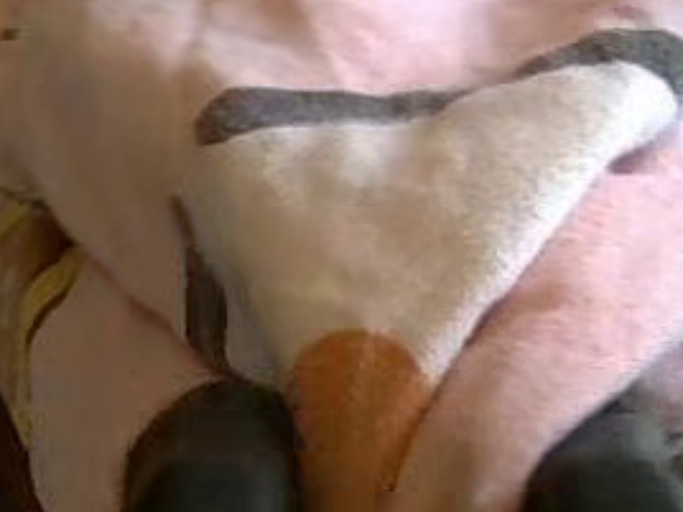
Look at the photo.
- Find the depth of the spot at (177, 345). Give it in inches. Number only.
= 4.4
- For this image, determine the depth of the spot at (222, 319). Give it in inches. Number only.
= 3.8
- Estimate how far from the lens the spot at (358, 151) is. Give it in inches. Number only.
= 3.7
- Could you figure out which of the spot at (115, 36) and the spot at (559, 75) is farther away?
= spot at (115, 36)
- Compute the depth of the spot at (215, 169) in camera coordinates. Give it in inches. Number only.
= 3.8
